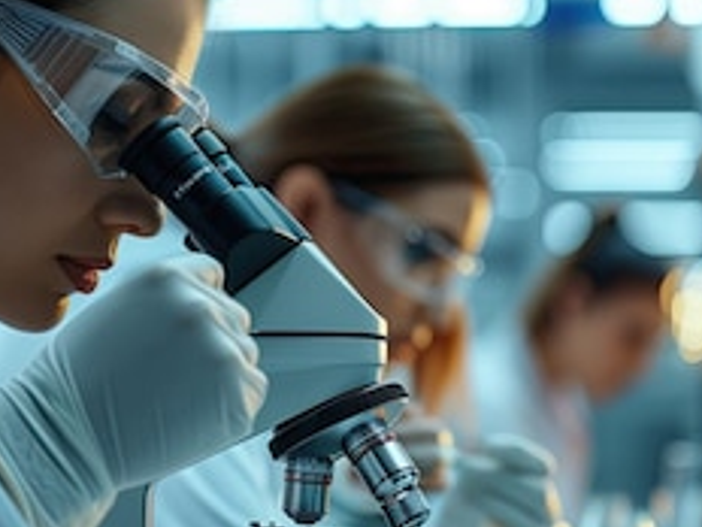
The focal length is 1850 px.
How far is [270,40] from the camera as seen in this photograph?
746cm

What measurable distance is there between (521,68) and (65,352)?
7227 mm

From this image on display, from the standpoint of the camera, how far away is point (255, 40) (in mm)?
7500

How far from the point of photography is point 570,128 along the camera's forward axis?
35.3 ft

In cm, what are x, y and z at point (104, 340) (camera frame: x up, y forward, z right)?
(-6, 141, -19)

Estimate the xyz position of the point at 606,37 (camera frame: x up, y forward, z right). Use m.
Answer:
(1.06, 8.83, 1.20)

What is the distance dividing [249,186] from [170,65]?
164 mm

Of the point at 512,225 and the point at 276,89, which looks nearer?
the point at 276,89

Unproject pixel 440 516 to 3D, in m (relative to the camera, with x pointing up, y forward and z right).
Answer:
(-0.43, 3.14, 0.15)

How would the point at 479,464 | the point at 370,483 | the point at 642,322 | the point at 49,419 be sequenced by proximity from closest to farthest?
the point at 49,419
the point at 370,483
the point at 479,464
the point at 642,322

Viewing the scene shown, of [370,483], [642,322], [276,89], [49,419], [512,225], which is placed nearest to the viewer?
[49,419]

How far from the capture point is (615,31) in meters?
7.90

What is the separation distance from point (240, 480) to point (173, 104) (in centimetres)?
128

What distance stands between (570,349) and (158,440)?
15.0ft

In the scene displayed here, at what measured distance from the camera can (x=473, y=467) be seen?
10.1 ft

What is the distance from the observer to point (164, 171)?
1.59 m

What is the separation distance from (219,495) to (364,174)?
0.69 metres

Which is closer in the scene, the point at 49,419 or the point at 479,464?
the point at 49,419

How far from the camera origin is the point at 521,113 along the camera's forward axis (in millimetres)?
8618

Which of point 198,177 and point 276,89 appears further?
point 276,89

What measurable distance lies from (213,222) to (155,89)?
13 centimetres

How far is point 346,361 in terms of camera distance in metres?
1.61

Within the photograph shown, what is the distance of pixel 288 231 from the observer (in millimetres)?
1608
